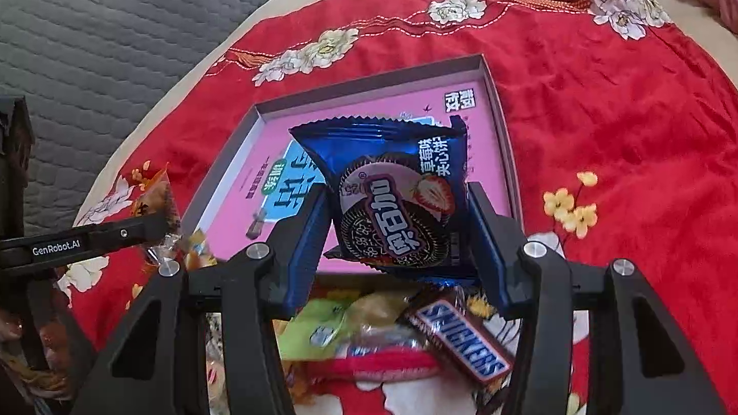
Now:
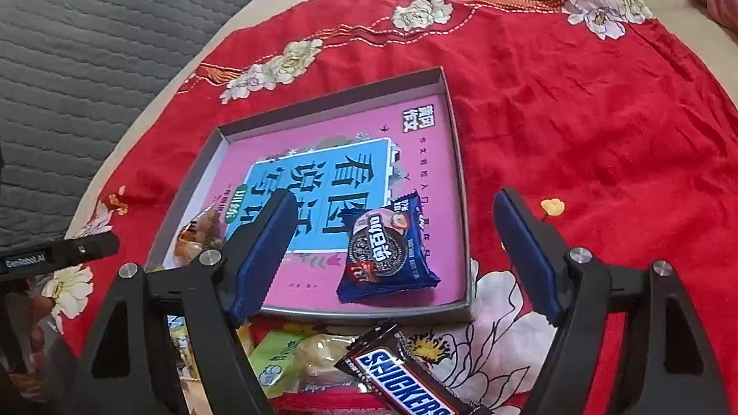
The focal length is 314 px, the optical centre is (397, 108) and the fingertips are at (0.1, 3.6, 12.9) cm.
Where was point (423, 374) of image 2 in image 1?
[479, 328]
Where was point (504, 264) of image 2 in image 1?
[548, 225]
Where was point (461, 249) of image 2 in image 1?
[508, 211]
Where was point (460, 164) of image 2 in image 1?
[503, 139]
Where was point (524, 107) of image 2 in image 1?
[558, 92]
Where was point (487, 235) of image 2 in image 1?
[530, 200]
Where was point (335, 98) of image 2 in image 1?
[375, 80]
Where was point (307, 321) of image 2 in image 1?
[355, 285]
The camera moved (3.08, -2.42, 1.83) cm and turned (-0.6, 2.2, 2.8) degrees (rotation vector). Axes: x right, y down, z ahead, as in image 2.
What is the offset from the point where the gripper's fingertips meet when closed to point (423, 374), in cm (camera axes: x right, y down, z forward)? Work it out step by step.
In image 1: (479, 328)
Lens distortion: too large to triangulate
Depth by eye ≈ 11.5 cm
Right of the camera ≈ 1.3 cm
Down from the camera ≈ 13.4 cm
From the fingertips = (right, down, depth) - fingertips = (1.3, 13.4, 11.5) - (0.1, 3.6, 12.9) = (1.2, 9.8, -1.4) cm
Would closing now pinch that exact spot? no
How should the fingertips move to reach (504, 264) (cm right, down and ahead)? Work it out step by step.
In image 1: (548, 225)
Lens distortion: too large to triangulate
Depth by eye ≈ 17.0 cm
Right of the camera ≈ 6.6 cm
Down from the camera ≈ 9.7 cm
From the fingertips = (right, down, depth) - fingertips = (6.6, 9.7, 17.0) - (0.1, 3.6, 12.9) = (6.5, 6.1, 4.1) cm
Would closing now pinch that exact spot? no
